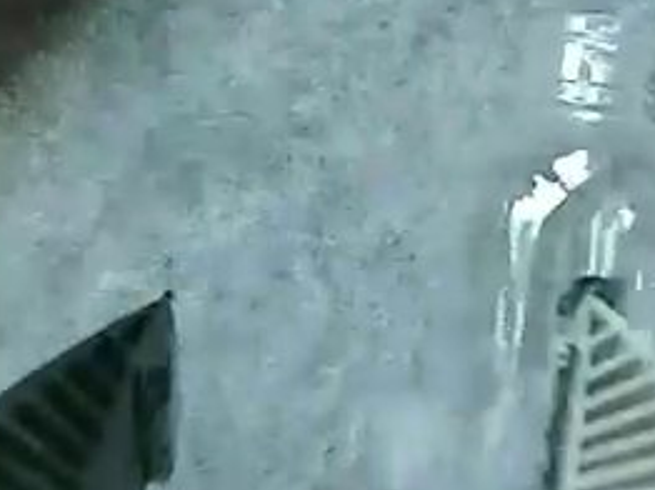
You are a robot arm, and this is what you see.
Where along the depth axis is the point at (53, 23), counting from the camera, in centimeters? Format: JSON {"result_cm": 20.7}
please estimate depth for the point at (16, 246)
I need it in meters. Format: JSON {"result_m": 0.213}
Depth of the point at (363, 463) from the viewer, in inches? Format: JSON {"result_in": 8.7}
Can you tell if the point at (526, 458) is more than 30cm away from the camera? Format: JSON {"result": false}
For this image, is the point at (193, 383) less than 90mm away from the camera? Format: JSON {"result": false}
